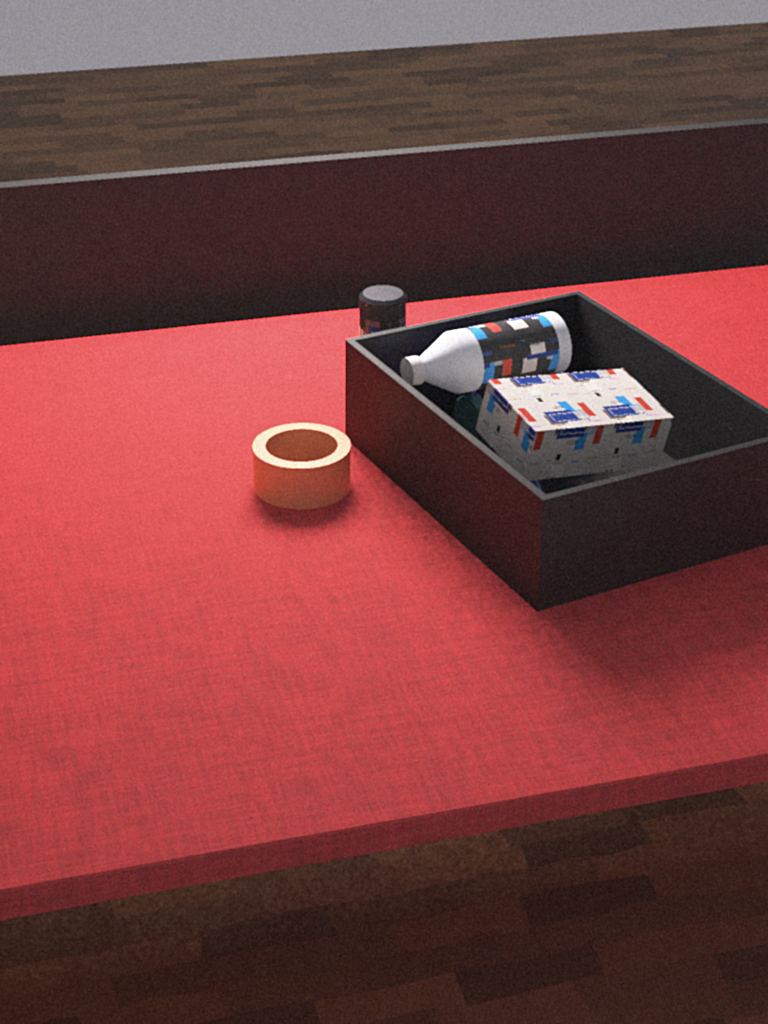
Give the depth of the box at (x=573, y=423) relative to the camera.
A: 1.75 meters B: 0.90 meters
A
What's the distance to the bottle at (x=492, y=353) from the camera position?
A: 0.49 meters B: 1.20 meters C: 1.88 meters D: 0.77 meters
C
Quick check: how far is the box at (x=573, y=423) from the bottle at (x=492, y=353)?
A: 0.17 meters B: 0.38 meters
A
